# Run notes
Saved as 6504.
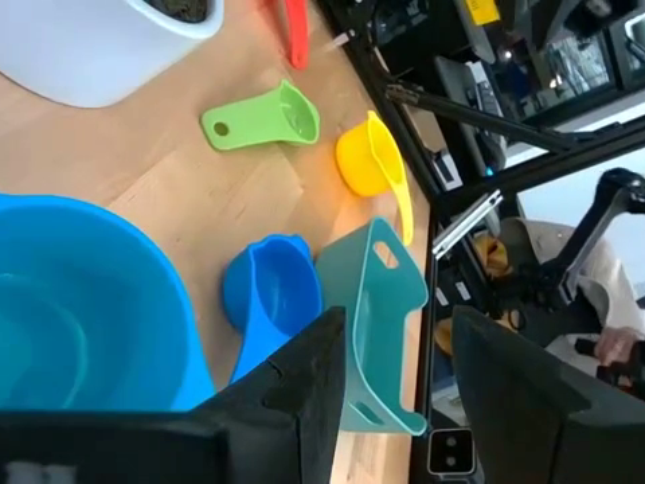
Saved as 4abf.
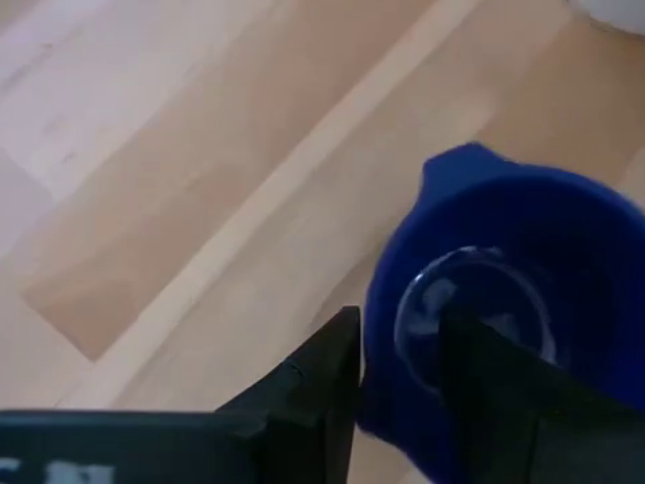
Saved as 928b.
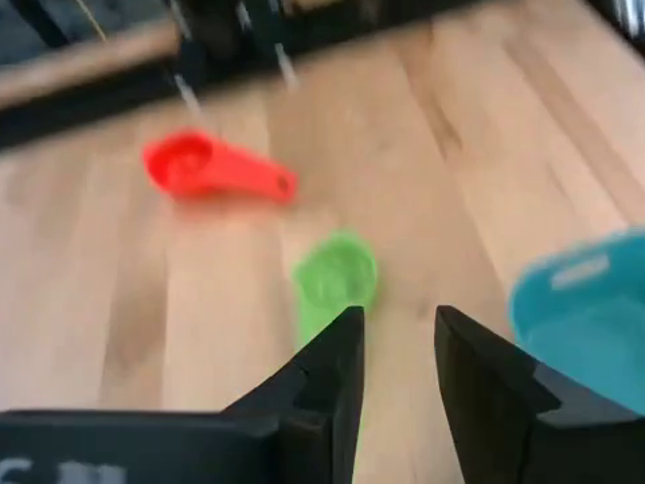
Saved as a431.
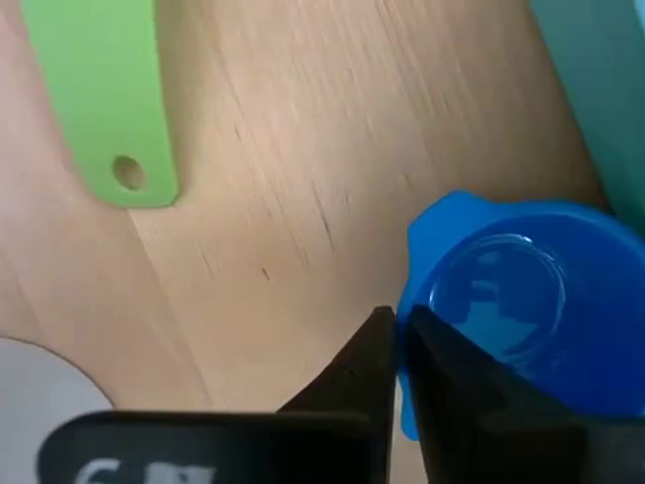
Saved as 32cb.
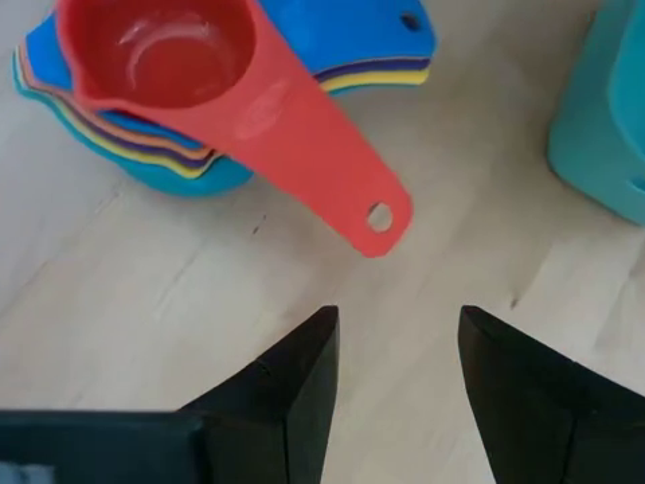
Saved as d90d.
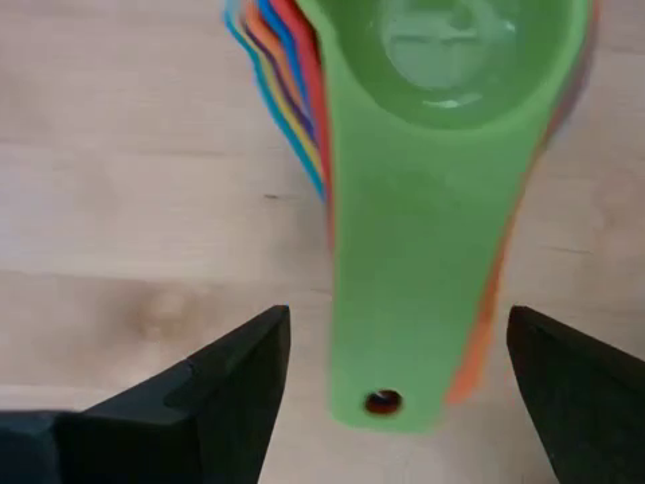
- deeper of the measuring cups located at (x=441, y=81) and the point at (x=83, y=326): point at (x=83, y=326)
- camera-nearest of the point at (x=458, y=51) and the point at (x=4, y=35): point at (x=458, y=51)
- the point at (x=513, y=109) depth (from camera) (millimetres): 85
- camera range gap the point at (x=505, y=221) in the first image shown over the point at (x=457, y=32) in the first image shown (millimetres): 672
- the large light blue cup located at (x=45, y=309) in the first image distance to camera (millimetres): 176
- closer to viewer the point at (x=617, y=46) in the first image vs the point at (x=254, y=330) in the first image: point at (x=254, y=330) in the first image
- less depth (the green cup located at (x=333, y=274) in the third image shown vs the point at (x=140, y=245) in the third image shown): green cup located at (x=333, y=274) in the third image shown
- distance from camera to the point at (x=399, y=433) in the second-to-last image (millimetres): 195
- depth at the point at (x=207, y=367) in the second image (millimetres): 131
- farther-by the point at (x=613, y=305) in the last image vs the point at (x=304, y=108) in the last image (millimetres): 64
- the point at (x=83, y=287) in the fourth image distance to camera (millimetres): 147
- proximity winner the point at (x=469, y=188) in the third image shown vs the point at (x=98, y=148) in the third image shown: point at (x=469, y=188) in the third image shown
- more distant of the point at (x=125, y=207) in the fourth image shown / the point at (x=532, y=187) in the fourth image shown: point at (x=125, y=207) in the fourth image shown
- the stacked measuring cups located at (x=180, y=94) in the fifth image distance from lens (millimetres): 158
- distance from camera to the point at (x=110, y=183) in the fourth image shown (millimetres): 135
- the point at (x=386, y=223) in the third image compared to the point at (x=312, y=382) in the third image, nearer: point at (x=312, y=382) in the third image
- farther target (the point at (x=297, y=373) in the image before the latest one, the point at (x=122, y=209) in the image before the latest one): point at (x=122, y=209) in the image before the latest one
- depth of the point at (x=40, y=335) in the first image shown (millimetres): 174
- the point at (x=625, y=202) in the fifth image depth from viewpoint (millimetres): 209
